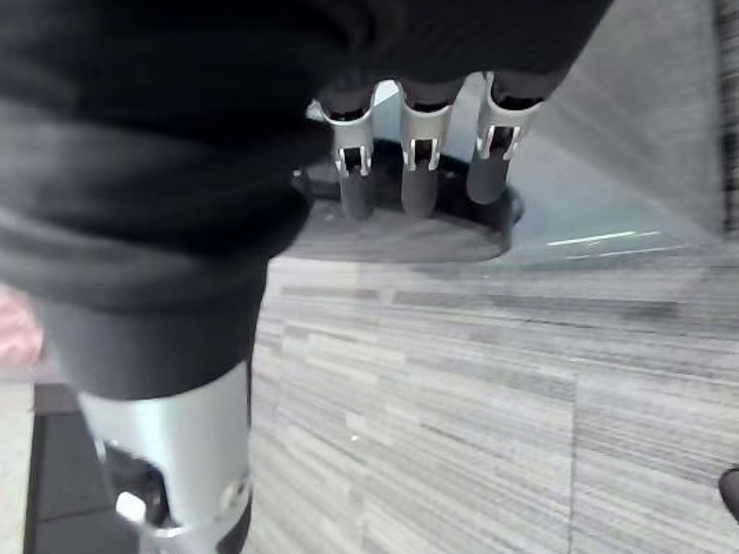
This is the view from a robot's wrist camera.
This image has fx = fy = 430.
The z-distance from the camera to the surface at (477, 330) is 73.6 cm.
The Euclidean distance from the surface at (696, 483) to the surface at (698, 443) measures 4.3 cm.
The surface at (349, 432) lies at roughly 99.7 cm from the camera.
The depth at the surface at (159, 281) is 5.9 cm.
Looking at the surface at (359, 160) and the surface at (696, 483), the camera sits closer to the surface at (359, 160).
